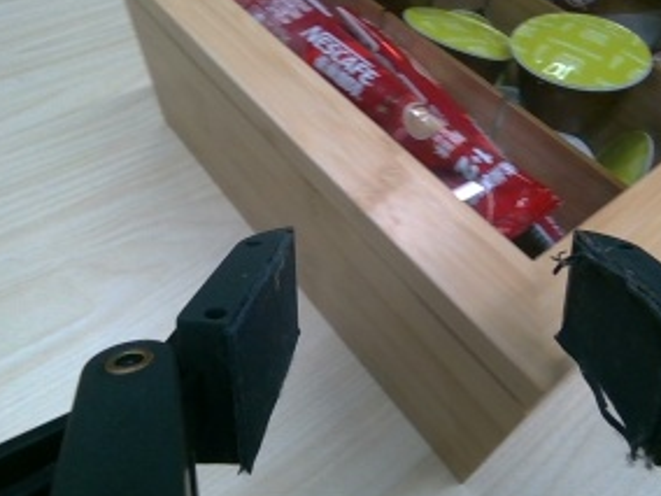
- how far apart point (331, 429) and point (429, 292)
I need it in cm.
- 8.5 cm or so.
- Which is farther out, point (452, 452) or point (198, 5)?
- It would be point (198, 5).
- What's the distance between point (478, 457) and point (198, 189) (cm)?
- They're about 17.4 cm apart.
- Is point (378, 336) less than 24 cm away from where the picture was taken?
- yes
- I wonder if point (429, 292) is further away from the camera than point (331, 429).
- no
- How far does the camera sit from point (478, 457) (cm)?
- Approximately 14.5 cm.
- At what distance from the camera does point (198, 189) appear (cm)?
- About 25.1 cm from the camera.
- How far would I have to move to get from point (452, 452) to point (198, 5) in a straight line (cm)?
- The distance is about 17.9 cm.
